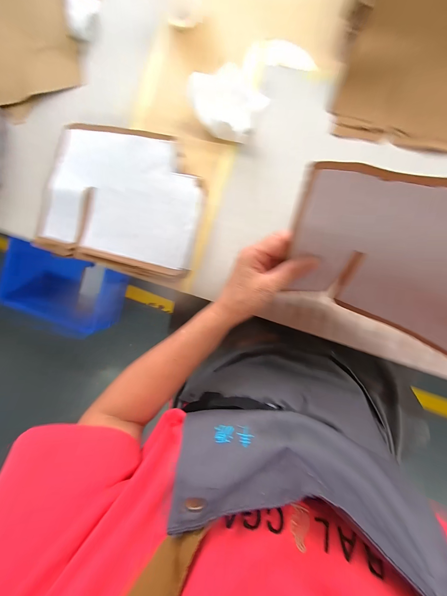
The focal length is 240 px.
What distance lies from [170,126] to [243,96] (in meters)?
0.13

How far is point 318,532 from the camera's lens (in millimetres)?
174

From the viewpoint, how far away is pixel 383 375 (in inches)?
16.48

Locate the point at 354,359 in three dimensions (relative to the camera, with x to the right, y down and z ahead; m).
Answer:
(0.232, 0.108, 0.417)

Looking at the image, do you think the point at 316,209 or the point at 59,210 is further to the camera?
the point at 59,210

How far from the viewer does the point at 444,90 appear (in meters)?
0.31

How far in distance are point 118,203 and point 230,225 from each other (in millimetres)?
174

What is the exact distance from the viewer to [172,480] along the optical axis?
0.19 meters

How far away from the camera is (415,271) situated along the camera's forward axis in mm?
243

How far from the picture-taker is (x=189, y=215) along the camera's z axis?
13.50 inches

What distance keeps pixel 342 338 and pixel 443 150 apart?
279 millimetres

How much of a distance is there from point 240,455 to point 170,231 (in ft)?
0.96

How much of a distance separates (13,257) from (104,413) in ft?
4.07

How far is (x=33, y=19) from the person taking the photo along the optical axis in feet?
1.31

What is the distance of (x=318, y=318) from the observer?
0.34 m

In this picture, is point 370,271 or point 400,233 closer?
point 400,233

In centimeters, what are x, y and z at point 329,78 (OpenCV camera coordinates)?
(15.1, -31.2, 33.5)

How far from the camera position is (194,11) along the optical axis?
0.37 metres

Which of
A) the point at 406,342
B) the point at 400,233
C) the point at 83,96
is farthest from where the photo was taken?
the point at 83,96

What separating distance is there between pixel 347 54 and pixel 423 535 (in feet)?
1.77

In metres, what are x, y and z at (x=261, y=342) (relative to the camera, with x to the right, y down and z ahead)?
(0.067, 0.078, 0.412)

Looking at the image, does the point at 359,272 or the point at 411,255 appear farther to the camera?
the point at 359,272

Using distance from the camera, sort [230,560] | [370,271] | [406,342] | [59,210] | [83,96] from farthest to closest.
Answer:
1. [83,96]
2. [59,210]
3. [406,342]
4. [370,271]
5. [230,560]
